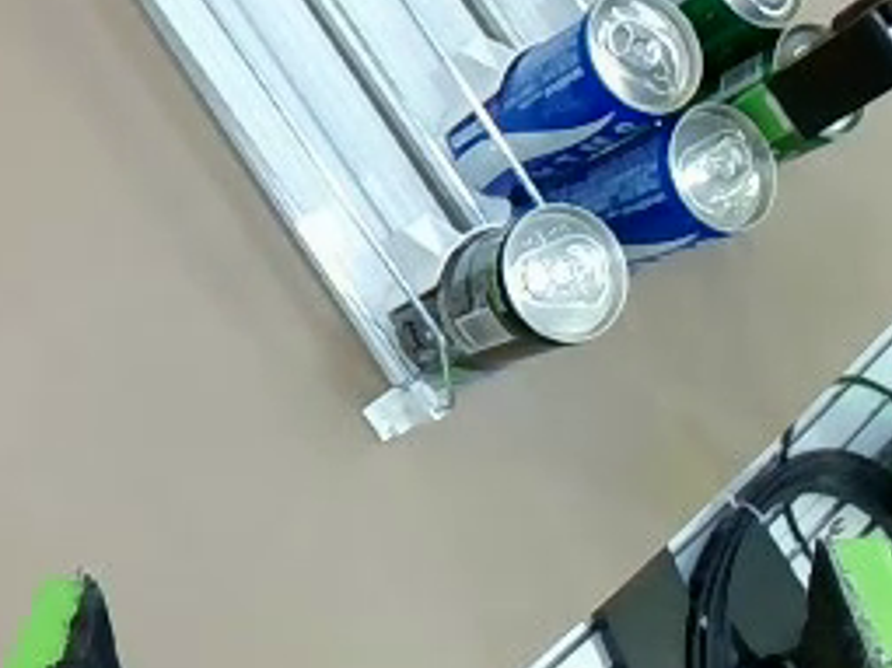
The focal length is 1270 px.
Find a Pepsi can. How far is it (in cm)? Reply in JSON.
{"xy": [613, 75], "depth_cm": 46.8}
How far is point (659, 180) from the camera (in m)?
0.477
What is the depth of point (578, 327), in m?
0.457
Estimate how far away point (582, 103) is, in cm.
48.7
